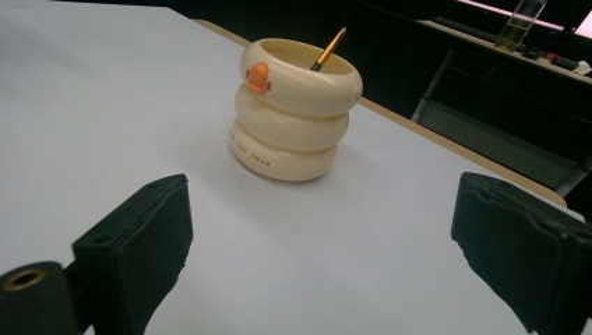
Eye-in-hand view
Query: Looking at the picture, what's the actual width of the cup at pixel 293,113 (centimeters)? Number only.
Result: 9.7
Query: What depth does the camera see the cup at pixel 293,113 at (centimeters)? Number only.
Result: 22.9
